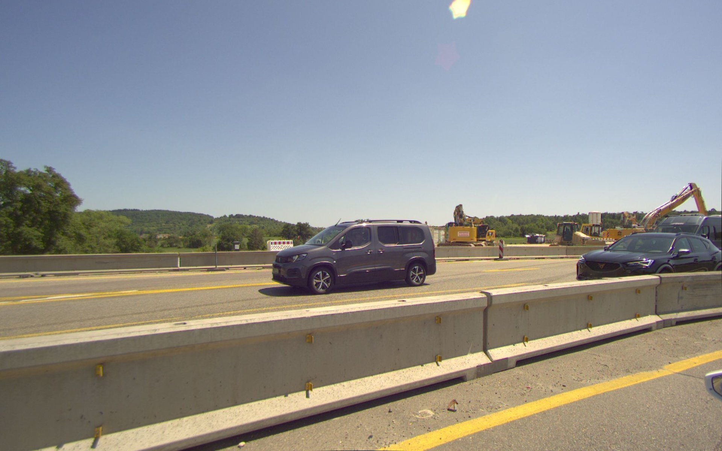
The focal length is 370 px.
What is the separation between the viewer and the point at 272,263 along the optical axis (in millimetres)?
17965

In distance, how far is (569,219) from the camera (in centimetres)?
3264

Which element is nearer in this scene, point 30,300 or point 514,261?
point 30,300

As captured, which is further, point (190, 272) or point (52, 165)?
point (52, 165)

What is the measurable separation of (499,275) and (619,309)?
7003 mm

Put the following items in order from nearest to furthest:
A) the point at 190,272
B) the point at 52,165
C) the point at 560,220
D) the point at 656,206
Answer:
the point at 190,272 < the point at 560,220 < the point at 656,206 < the point at 52,165

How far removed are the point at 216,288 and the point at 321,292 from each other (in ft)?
9.23

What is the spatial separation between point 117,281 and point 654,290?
43.4ft

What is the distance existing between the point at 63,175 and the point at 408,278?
49.5 meters

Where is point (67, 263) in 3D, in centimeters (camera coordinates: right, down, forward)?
(-1190, 136, 1486)

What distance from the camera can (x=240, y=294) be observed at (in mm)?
8732

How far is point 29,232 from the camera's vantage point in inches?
1582

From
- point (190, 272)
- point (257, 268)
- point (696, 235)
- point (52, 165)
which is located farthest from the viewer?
point (52, 165)

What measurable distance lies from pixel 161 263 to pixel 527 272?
15.1 metres

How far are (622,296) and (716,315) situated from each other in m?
2.67

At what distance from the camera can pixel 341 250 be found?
375 inches

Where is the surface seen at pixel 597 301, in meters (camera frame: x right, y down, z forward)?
(3.25, 0.98, 5.14)

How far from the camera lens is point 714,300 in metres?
6.92

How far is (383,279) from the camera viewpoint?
451 inches

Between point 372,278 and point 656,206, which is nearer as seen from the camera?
point 372,278

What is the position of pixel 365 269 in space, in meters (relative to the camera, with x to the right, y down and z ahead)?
(0.04, 1.05, 9.82)

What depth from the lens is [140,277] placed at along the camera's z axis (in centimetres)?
1267

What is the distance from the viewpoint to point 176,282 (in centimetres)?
1044
